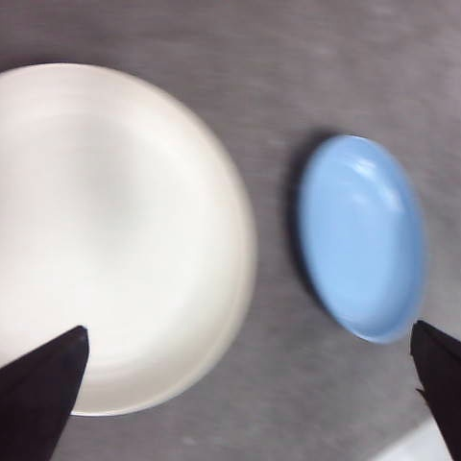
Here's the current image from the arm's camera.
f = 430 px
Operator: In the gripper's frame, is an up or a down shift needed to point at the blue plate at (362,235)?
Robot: Down.
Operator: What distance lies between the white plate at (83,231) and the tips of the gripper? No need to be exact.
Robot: 0.18 m.
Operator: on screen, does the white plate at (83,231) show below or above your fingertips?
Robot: Above.
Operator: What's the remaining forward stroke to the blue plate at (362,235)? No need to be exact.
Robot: 0.32 m.
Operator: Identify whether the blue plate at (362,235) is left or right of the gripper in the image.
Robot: Right.
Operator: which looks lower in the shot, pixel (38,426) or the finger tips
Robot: Pixel (38,426).
